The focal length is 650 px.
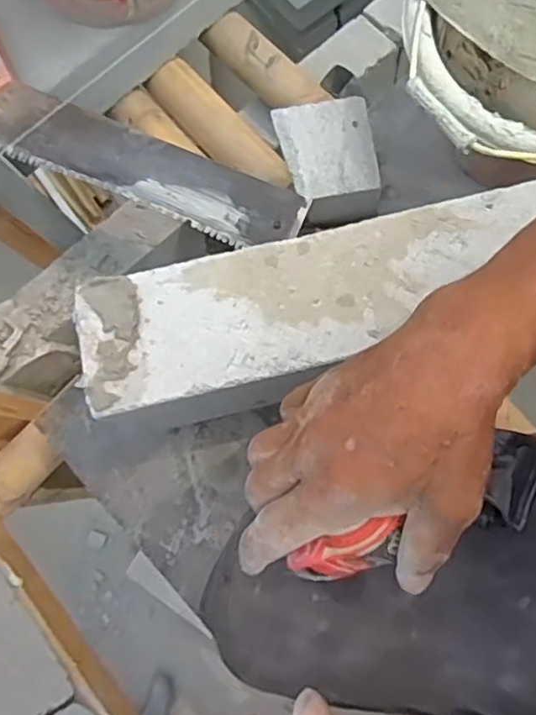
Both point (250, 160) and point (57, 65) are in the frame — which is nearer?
point (57, 65)

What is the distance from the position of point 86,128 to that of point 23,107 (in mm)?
78

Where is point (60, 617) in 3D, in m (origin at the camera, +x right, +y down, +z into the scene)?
(-0.154, 0.190, 0.531)

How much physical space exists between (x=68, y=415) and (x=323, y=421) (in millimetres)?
466

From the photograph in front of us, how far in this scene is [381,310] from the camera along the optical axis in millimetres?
463

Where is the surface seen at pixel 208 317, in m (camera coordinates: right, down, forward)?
(-0.042, -0.032, 0.477)

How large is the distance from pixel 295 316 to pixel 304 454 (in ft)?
0.625

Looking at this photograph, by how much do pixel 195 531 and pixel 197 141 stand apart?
463mm

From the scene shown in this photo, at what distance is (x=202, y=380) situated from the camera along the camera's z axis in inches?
18.58

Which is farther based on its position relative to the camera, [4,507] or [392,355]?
[4,507]

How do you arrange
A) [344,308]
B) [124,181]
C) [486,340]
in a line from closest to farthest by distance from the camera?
[486,340]
[344,308]
[124,181]

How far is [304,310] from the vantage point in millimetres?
471

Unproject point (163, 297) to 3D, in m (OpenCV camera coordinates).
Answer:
(-0.076, -0.047, 0.484)

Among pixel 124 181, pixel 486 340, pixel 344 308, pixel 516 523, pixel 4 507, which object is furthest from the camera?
pixel 4 507

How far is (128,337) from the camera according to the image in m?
0.482

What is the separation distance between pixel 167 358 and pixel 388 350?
0.222m

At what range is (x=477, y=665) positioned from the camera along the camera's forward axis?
15.13 inches

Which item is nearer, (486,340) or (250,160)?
(486,340)

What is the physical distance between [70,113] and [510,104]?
0.462m

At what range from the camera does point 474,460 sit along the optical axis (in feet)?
0.917

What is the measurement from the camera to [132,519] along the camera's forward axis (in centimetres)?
66.6

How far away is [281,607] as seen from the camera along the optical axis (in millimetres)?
407

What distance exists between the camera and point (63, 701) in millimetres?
475
